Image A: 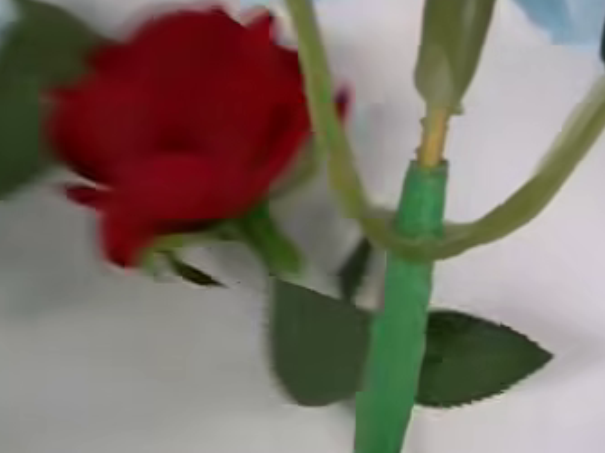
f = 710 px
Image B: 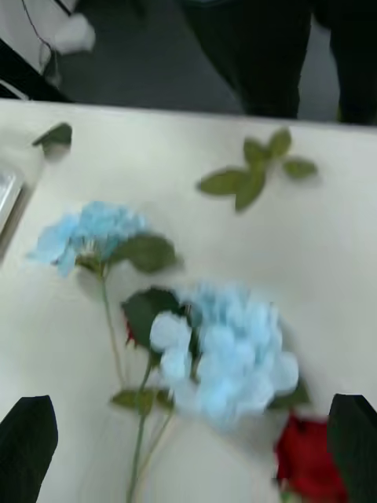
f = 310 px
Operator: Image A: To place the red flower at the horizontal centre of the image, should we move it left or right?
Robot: Right.
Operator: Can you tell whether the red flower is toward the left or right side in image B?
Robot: Right.
